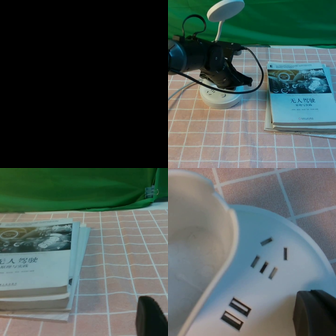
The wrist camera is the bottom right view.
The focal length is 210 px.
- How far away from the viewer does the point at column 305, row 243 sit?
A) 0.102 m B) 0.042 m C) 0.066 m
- A)
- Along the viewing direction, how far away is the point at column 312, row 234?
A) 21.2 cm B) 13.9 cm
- B)
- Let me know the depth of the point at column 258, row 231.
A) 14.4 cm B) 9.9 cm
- B)
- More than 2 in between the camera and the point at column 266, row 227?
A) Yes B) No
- A)
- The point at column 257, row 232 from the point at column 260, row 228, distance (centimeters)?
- 0.2 cm.
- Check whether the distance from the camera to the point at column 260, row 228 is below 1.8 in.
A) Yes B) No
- B)
